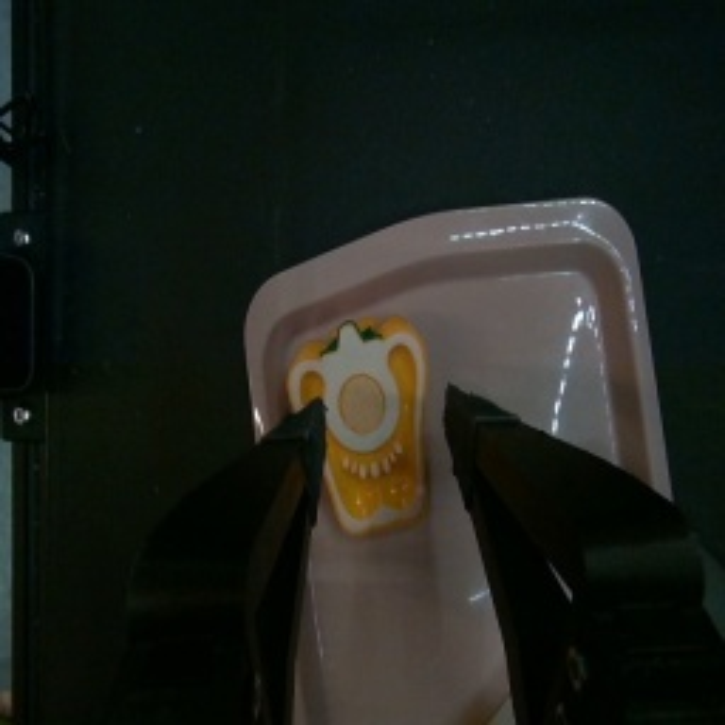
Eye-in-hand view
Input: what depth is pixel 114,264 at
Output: Pixel 114,264 sits about 19.3 cm away.
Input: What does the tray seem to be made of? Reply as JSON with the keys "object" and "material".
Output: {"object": "tray", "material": "plastic"}
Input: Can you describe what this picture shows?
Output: A dark two-fingered gripper is held over a pale pink tray that has a toy cut bell pepper half, yellow-orange and white, lying in it on a dark surface.
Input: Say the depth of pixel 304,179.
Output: 18.8 cm, roughly.
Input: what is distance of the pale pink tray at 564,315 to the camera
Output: Somewhere near 17.3 cm.
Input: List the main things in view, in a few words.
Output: Toy pepper half, pale pink tray, black gripper fingers, dark surface
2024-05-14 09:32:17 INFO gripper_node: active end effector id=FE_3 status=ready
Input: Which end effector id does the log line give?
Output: The log line gives the end effector id as FE_3.
